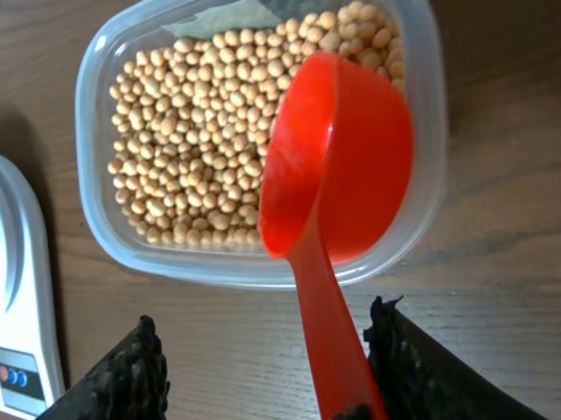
> Camera frame question: should the TCP go up or down to point at the scoop? Use a full sentence.
For pointing at the scoop, the required shift in the wrist image is up.
> Determine the left-right offset of the scale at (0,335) from the fingertips. In meters, please. Use a full sentence.
For the fingers to line up with the scale, the hand should shift 0.206 metres to the left.
> If the end effector travels 0.5 metres straight along where it's pointed, does it stop short of the scale?
no
